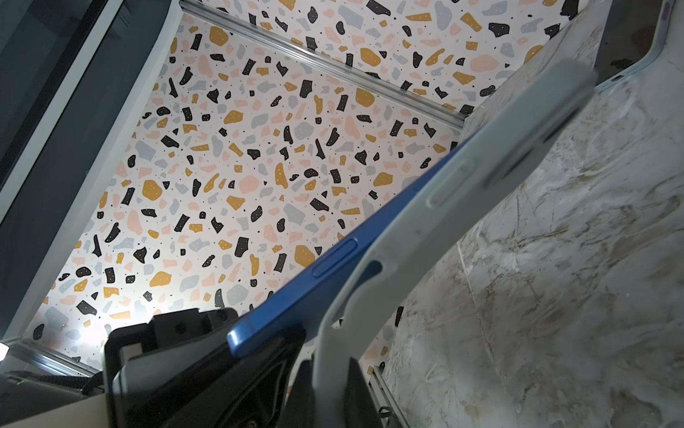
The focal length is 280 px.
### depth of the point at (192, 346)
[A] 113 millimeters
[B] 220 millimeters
[A]

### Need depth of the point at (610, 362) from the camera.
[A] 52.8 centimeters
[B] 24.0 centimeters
[B]

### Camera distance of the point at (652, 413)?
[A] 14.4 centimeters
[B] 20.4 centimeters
[B]

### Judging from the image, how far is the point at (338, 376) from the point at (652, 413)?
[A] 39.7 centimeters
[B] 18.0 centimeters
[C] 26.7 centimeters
[C]

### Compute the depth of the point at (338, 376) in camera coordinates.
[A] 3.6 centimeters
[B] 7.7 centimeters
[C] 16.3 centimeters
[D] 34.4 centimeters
[B]

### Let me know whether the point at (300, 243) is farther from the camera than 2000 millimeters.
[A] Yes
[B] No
[B]

